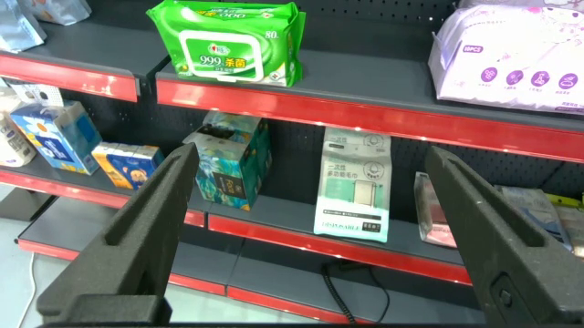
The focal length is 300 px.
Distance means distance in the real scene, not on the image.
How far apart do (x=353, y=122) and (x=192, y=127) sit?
0.581m

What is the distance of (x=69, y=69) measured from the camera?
1.571 ft

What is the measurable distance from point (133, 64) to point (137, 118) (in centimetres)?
46.5

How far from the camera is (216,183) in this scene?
692 mm

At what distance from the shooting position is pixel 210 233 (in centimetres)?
105.1

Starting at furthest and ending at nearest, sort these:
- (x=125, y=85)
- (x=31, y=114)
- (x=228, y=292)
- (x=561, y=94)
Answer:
1. (x=228, y=292)
2. (x=31, y=114)
3. (x=125, y=85)
4. (x=561, y=94)

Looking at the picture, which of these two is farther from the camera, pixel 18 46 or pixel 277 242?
pixel 277 242

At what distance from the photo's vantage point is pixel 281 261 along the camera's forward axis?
3.297ft

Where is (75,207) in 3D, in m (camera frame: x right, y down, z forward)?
(-0.800, 0.135, 1.092)

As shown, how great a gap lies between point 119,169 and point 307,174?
473 millimetres

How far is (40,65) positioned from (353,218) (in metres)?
0.664

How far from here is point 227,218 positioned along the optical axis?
724mm

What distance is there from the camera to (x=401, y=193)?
2.625 ft

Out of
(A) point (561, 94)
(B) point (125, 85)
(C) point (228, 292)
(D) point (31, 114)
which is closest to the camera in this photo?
(A) point (561, 94)

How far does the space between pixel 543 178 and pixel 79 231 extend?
1439 millimetres

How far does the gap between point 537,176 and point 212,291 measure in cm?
99.8

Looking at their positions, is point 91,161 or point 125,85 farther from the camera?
point 91,161

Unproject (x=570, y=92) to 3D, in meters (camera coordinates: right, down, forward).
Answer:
(0.357, -0.101, 0.379)

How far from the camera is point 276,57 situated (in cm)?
40.6

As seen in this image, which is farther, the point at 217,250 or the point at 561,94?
the point at 217,250

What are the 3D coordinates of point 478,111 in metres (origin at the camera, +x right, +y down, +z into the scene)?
(0.254, -0.081, 0.404)

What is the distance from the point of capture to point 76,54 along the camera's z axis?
0.498 m

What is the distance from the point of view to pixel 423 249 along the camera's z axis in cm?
70.2
